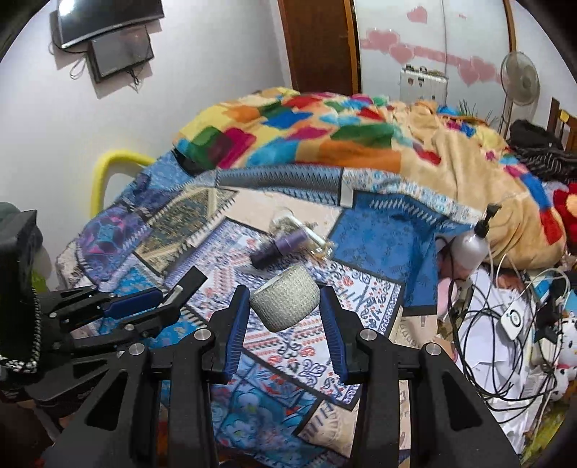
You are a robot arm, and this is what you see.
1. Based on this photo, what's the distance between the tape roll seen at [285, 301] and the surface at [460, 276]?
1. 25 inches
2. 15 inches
2
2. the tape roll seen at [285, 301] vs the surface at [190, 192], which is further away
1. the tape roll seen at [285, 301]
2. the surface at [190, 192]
2
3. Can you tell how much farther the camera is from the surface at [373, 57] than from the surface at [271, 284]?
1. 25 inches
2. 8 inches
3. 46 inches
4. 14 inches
3
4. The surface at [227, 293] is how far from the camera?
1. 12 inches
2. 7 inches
1
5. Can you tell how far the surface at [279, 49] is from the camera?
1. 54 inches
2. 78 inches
2
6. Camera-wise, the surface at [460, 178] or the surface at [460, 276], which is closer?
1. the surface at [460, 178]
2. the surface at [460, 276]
2
